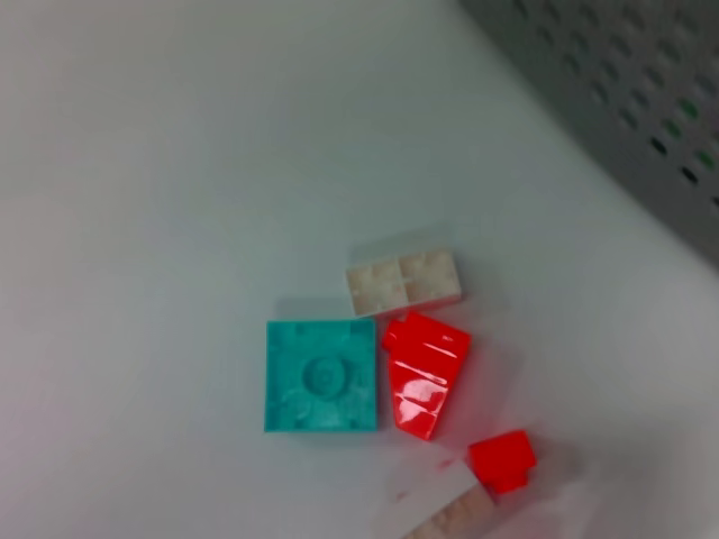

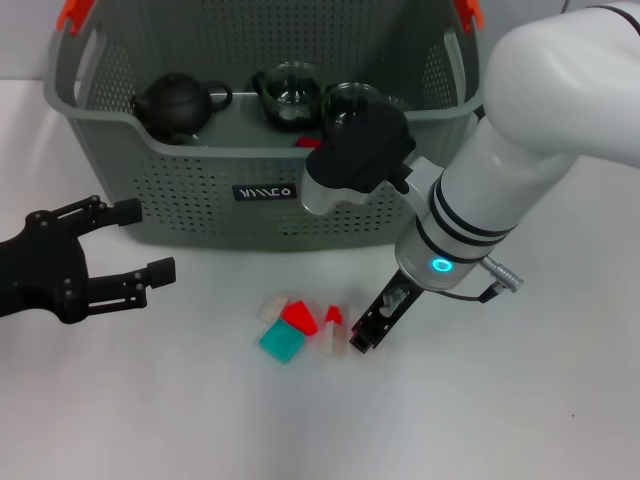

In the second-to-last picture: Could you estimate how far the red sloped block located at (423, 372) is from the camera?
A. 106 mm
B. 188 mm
B. 188 mm
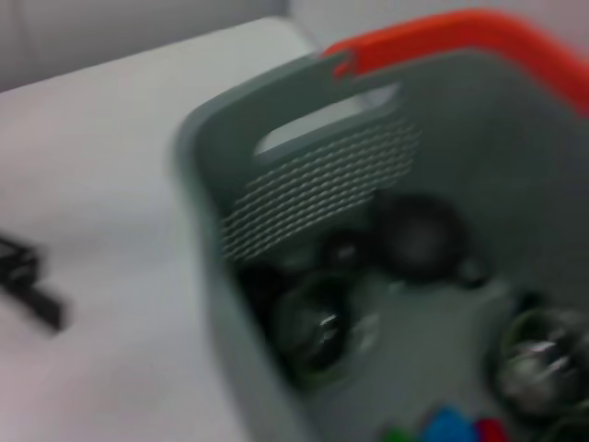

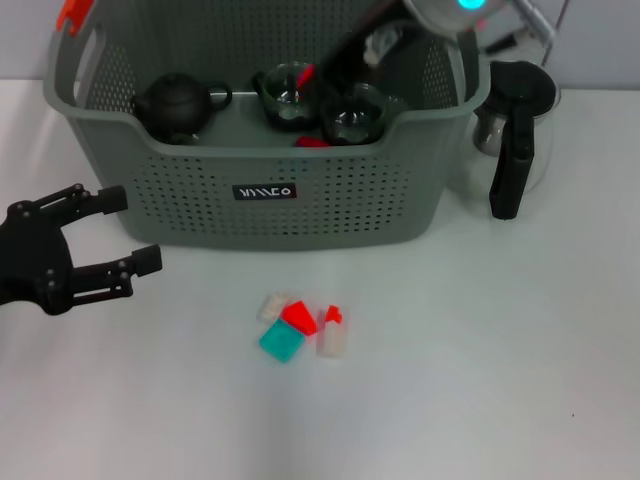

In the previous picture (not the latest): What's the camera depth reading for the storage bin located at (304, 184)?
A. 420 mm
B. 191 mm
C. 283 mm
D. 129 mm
A. 420 mm
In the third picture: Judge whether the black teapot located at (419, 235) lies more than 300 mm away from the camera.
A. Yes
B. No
A. Yes
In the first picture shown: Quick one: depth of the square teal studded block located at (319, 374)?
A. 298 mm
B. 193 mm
B. 193 mm
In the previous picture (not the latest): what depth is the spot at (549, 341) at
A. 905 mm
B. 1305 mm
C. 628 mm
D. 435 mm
D. 435 mm
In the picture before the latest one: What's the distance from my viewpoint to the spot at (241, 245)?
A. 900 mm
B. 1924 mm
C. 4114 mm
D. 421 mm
D. 421 mm
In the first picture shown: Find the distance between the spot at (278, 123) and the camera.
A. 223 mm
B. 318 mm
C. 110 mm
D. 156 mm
A. 223 mm
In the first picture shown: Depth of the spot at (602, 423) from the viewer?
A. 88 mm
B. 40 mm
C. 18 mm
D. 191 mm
D. 191 mm
